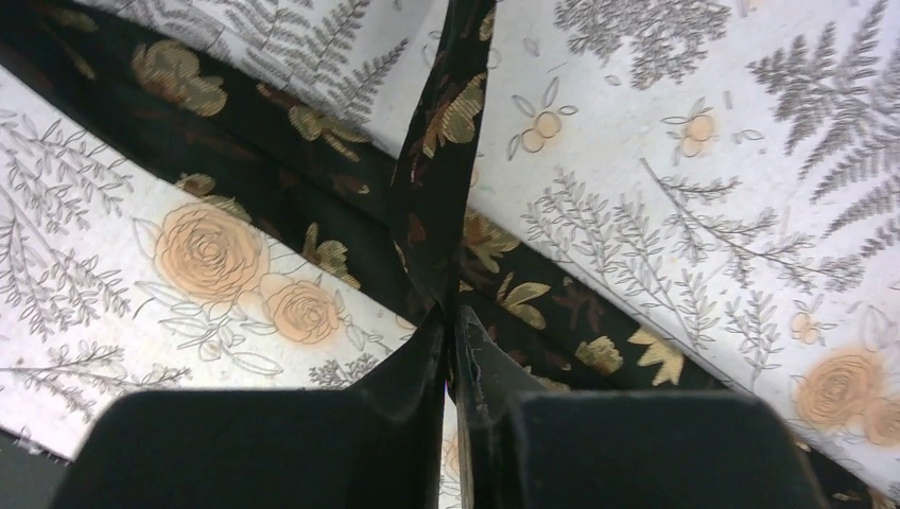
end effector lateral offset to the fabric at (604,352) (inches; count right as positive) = +2.5
